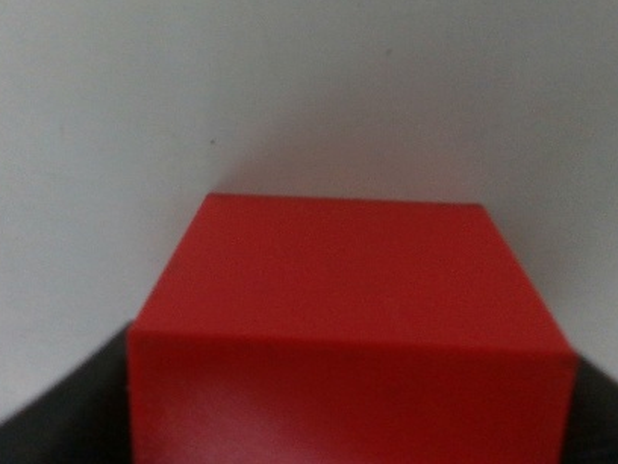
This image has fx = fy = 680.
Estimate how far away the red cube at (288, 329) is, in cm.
9.1
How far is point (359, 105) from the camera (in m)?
0.122
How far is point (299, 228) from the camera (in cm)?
11.6
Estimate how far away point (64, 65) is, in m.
0.123
